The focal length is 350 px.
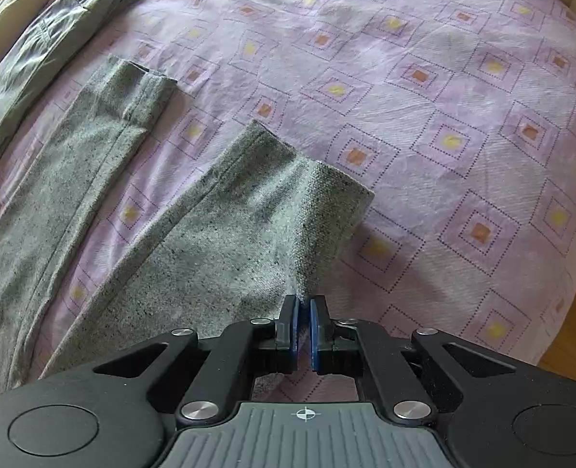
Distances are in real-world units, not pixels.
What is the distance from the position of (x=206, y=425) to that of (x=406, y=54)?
265 mm

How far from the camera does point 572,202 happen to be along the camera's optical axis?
0.596 ft

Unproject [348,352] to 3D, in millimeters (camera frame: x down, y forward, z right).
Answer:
(32, 92, 16)

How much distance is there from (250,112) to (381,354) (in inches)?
8.73

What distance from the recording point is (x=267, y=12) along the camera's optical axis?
0.941 ft

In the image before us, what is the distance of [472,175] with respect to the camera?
19.4cm

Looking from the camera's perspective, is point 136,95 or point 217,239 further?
point 136,95

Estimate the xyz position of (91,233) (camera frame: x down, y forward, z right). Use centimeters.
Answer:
(0.1, 27.3, -16.7)

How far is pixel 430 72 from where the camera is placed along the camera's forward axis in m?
0.22

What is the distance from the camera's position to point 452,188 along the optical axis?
0.20m

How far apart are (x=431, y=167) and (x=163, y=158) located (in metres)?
0.20

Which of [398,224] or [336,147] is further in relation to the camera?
[336,147]

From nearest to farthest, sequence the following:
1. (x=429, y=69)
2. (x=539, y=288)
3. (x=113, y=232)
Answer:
(x=539, y=288)
(x=429, y=69)
(x=113, y=232)

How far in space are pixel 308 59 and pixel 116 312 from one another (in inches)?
9.47

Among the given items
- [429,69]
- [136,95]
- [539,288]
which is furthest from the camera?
[136,95]

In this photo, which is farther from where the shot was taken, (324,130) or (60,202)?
(60,202)

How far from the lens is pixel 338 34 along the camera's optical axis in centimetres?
25.6

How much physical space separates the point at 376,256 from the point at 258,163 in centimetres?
9.8

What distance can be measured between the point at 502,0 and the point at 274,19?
209 millimetres

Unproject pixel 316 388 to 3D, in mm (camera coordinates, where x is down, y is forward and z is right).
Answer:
(83, 180, 15)

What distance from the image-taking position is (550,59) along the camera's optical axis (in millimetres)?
199

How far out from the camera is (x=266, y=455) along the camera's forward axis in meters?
0.05

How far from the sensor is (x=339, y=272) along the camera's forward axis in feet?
0.68
